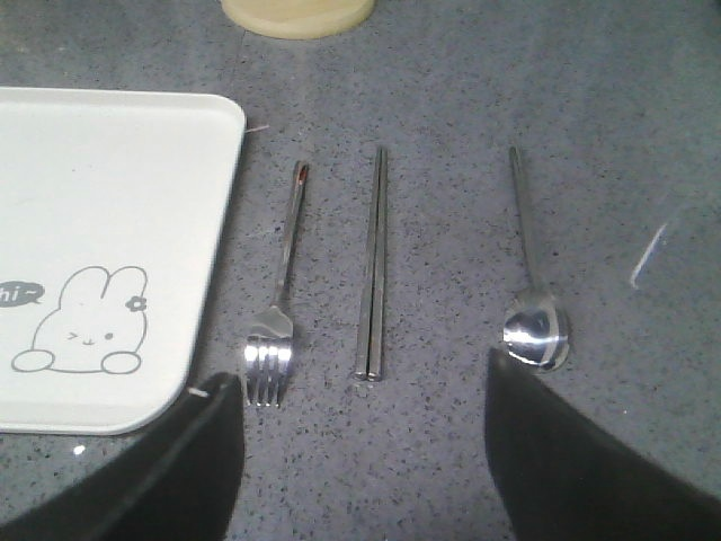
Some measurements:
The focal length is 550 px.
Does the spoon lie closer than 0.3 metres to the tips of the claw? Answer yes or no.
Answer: yes
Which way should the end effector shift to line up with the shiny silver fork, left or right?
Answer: Hmm, left.
